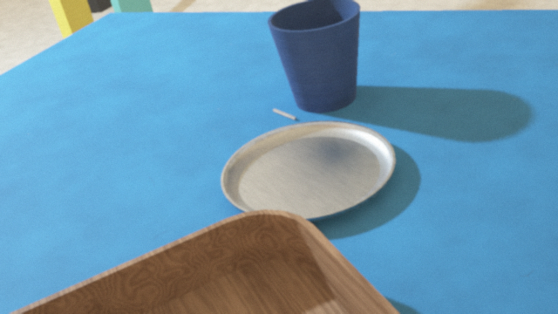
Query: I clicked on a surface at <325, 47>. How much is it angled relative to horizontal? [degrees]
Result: 82
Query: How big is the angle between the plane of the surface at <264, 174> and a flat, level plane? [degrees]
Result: 0
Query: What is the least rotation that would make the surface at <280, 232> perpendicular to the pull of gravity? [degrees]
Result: 90
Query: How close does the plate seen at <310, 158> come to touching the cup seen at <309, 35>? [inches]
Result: 1.3
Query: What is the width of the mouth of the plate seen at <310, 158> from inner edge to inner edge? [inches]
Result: 5.0
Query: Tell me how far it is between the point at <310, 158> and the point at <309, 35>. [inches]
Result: 4.0
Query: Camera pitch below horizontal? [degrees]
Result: 31
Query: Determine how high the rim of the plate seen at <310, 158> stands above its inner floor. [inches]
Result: 0.3
